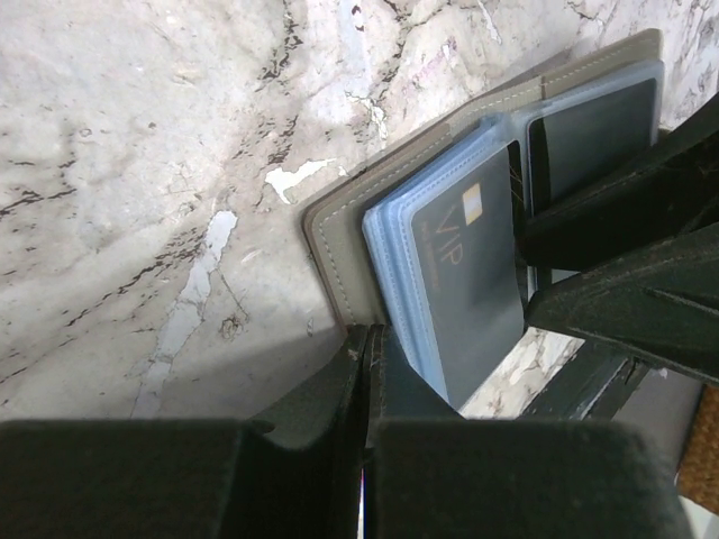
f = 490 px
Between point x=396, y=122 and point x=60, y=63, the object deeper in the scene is point x=396, y=122.
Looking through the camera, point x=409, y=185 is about 0.136 metres away.
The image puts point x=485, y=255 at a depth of 0.163 metres.
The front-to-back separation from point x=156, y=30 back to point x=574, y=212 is 0.073 metres.
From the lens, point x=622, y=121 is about 0.184 metres away.
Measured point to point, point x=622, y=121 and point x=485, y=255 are 0.083 metres apart.
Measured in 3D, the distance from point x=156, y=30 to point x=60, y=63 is 0.018 metres.
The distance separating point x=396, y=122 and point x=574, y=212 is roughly 0.074 metres.
